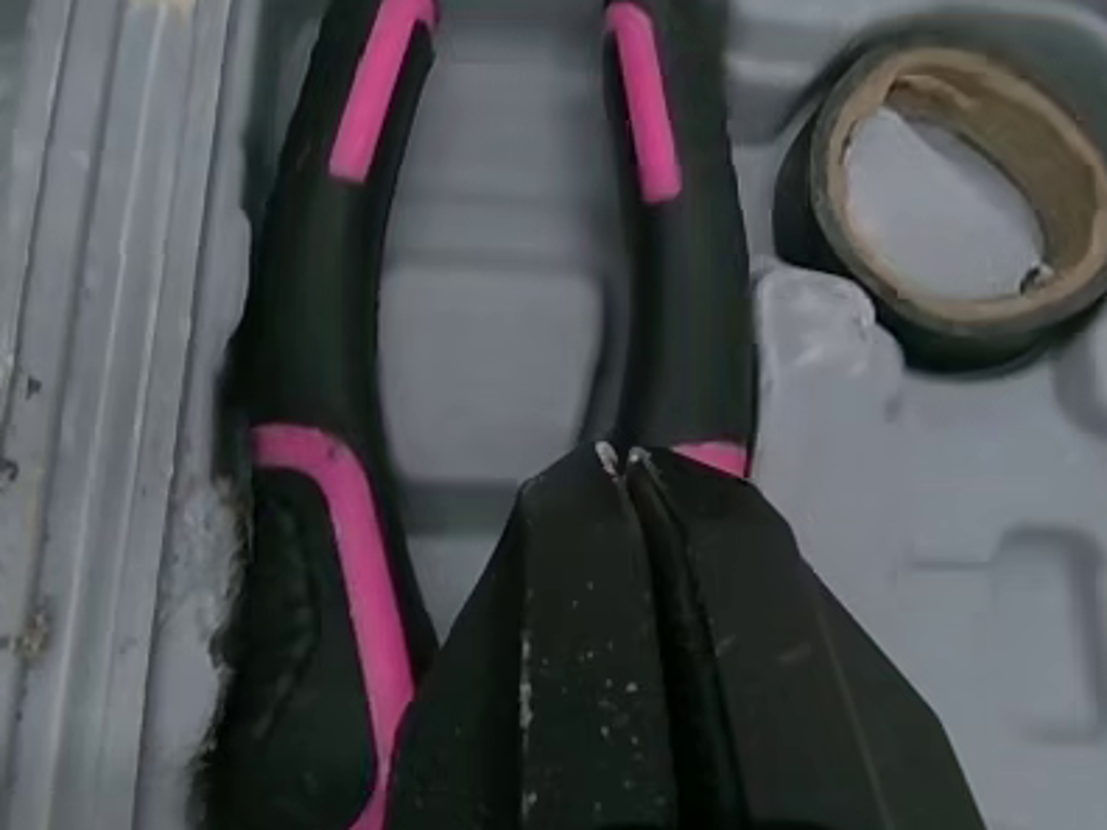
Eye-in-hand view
Suppose a gust pushed the handle leftward in the camera's view. Would that bring it nearer to the black tape roll side to side?
No.

Is pulling the black tape roll to the left in the photo a way to move it away from the handle?
No.

Which is nearer to bumping into the top border of the picture: the handle or the black tape roll?
The black tape roll.

